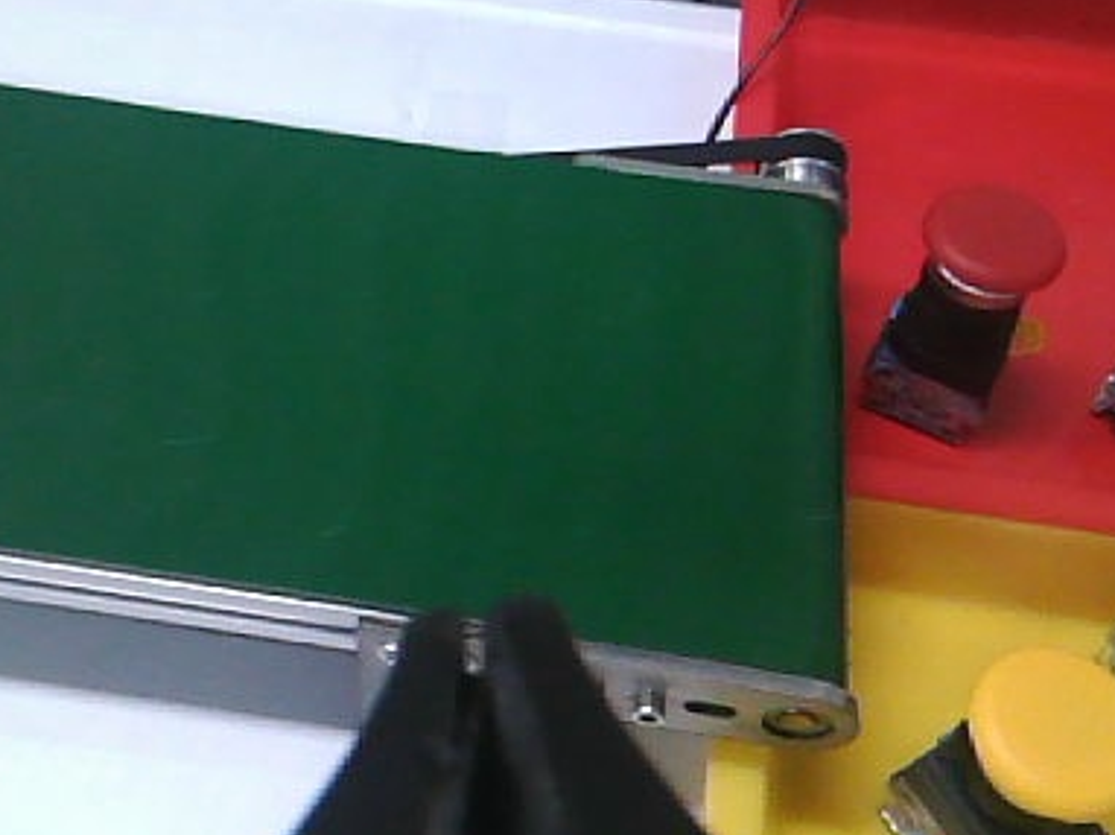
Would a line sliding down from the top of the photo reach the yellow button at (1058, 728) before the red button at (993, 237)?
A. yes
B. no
B
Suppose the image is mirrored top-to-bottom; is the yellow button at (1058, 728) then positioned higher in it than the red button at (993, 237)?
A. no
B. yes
B
